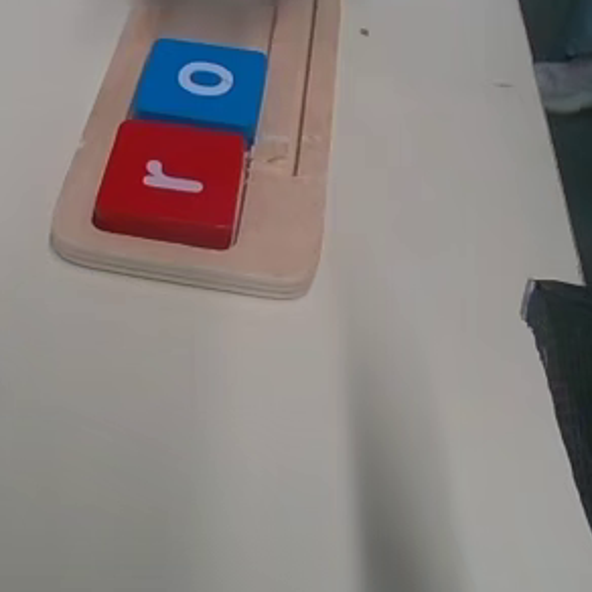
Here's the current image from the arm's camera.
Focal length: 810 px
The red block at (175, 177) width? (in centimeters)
Looks like 3.2 centimeters.
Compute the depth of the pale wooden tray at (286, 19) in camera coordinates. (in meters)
Maybe 0.240 meters.
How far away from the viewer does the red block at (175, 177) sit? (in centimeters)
Roughly 18.6 centimeters from the viewpoint.
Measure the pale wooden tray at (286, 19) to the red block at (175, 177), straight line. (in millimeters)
Estimated: 81 millimeters.
